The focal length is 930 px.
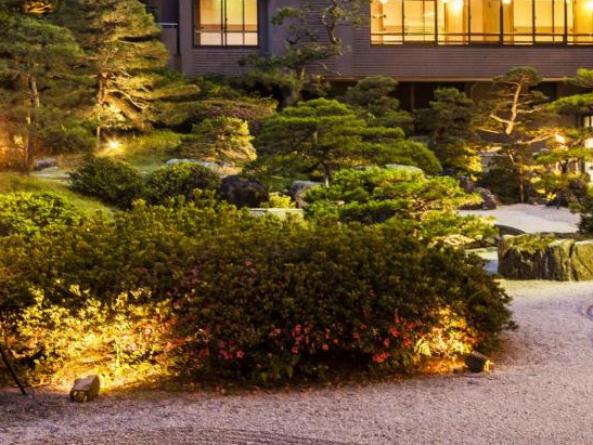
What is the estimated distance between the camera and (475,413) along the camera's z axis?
6123mm

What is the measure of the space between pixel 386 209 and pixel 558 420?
547cm

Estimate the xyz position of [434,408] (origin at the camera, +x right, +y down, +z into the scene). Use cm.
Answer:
(93, 125, 627)

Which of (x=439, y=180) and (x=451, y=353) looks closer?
(x=451, y=353)

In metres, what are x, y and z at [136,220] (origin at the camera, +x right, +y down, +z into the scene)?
(-1.54, -0.03, 9.19)

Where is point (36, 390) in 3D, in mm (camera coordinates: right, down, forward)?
(-1852, 1196, 6993)

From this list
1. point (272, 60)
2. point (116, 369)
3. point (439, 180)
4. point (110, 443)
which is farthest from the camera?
point (272, 60)

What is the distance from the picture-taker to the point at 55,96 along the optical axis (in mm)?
21692

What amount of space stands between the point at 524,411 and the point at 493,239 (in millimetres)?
9708

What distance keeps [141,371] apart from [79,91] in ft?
51.7

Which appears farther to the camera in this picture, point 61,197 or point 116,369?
point 61,197

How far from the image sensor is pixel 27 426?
6107 mm

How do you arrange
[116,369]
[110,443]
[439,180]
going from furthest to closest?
1. [439,180]
2. [116,369]
3. [110,443]

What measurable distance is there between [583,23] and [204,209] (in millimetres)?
24346

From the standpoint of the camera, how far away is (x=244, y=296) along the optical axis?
23.2 feet

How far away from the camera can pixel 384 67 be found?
30442 millimetres

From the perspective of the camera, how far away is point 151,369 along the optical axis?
7.14 metres

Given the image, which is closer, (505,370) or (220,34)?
(505,370)

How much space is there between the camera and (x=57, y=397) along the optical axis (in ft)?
22.2

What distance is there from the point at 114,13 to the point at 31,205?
935cm

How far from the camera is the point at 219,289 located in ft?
23.4

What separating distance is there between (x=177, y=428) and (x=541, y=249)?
7524 mm

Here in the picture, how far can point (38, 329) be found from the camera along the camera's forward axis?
7162 mm
